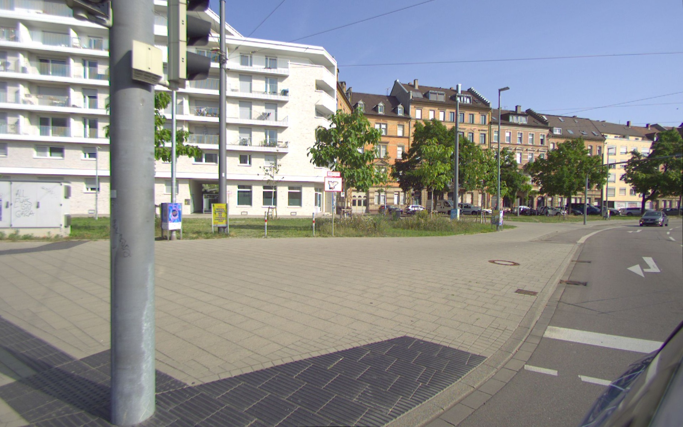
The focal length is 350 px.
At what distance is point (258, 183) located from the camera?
3913cm

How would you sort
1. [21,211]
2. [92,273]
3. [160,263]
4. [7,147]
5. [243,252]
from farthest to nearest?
[7,147] > [21,211] > [243,252] > [160,263] > [92,273]

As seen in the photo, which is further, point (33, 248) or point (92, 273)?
point (33, 248)

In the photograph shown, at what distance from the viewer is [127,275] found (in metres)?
6.56

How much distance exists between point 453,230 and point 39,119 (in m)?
39.7

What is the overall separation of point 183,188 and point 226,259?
105 feet

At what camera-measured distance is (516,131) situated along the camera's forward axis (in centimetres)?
6505

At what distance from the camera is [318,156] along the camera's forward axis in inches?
635

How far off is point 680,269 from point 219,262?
11405 mm

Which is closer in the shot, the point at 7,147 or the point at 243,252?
the point at 243,252

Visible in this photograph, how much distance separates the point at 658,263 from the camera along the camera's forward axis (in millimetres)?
9912

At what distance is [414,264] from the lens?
331 inches

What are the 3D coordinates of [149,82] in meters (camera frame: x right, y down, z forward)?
(-1.29, -0.84, 2.42)

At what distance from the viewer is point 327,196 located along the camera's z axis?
4421cm

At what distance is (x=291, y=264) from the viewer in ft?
25.8

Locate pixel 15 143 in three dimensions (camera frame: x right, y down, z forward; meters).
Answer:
(-30.29, -5.96, 33.27)

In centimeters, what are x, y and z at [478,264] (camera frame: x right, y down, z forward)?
(352, 131, 875)

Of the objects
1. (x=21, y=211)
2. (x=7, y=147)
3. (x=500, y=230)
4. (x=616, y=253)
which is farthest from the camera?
(x=7, y=147)

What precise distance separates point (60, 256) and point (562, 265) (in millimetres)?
12471

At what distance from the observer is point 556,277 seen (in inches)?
298

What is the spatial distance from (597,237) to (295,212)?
2840cm

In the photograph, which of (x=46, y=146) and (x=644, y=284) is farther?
(x=46, y=146)

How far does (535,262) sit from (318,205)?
36158 millimetres
